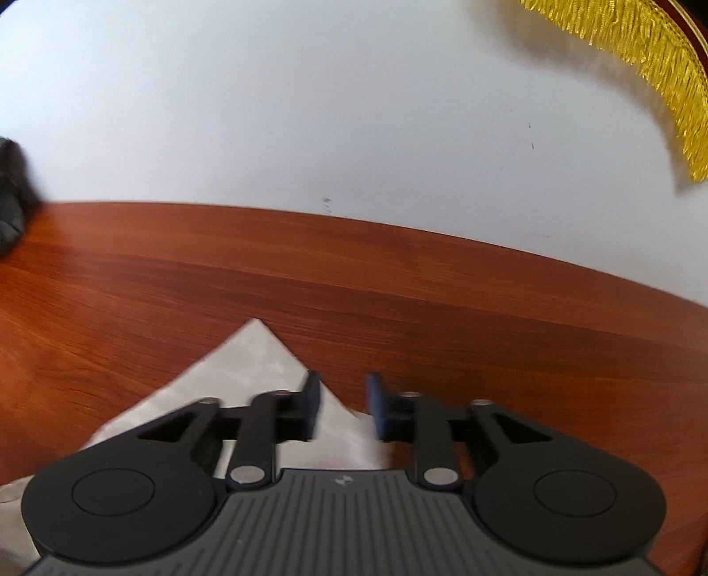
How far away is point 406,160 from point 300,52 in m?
0.142

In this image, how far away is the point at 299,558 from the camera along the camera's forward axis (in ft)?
0.123

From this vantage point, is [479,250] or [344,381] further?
[479,250]

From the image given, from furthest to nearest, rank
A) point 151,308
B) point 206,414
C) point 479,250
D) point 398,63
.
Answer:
1. point 479,250
2. point 151,308
3. point 398,63
4. point 206,414

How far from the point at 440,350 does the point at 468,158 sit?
7.08 inches

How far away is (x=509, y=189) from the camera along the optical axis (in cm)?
28.2

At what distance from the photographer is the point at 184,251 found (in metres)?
0.299

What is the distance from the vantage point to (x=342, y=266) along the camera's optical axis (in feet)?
0.956

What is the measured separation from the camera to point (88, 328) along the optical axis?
0.789 feet

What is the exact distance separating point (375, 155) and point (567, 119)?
0.193m

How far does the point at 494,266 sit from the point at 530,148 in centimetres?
12.5

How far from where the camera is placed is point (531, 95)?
0.668ft

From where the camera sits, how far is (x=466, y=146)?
261mm

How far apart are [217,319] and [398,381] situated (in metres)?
0.150

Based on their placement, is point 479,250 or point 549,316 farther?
point 479,250

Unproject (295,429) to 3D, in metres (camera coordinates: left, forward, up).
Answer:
(0.013, 0.089, -0.038)

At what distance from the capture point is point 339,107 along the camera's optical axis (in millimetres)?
256

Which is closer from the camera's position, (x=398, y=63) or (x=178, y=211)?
(x=398, y=63)

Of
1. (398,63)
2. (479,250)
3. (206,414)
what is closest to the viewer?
(206,414)

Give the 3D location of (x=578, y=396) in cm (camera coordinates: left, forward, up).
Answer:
(-20.4, 21.4, -8.4)

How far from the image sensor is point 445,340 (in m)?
0.246

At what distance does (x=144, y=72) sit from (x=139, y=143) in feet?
0.319

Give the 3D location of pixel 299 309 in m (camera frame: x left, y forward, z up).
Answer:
(0.032, 0.260, -0.009)
